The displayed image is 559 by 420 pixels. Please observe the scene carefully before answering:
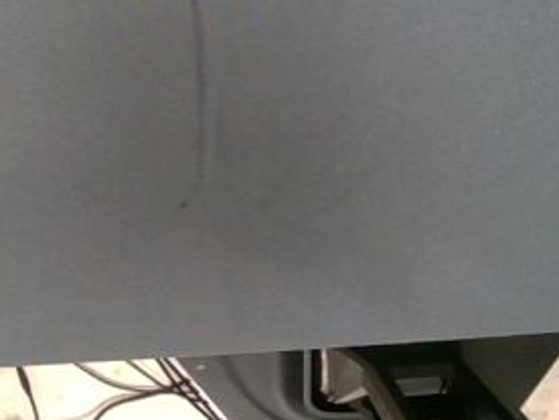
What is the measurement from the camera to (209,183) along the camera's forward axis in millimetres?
275

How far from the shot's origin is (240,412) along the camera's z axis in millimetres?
1085

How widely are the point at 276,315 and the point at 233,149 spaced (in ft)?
0.232

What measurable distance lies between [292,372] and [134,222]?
801mm

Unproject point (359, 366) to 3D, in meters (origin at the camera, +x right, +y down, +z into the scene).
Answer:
(0.087, 0.175, 0.914)

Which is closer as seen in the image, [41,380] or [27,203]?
[27,203]

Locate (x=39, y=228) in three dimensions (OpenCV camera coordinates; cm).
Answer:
(-8.5, 0.7, 27.4)

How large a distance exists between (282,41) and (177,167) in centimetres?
5.6

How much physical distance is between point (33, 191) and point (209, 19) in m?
0.085

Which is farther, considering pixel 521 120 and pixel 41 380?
pixel 41 380

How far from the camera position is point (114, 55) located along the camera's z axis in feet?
0.818

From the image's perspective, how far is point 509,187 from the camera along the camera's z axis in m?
0.294

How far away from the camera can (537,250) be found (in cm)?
30.7

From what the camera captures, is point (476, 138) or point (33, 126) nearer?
point (33, 126)

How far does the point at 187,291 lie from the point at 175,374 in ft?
2.279

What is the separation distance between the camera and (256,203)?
11.10 inches

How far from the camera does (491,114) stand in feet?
0.916

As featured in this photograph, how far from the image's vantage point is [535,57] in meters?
0.272

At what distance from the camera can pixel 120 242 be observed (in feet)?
0.922

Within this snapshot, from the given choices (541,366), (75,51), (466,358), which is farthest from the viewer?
(541,366)

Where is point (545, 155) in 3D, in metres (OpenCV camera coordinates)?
(0.093, -0.020, 0.290)

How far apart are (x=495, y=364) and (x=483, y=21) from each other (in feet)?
2.980

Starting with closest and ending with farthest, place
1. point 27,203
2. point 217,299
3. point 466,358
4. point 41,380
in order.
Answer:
point 27,203 < point 217,299 < point 466,358 < point 41,380
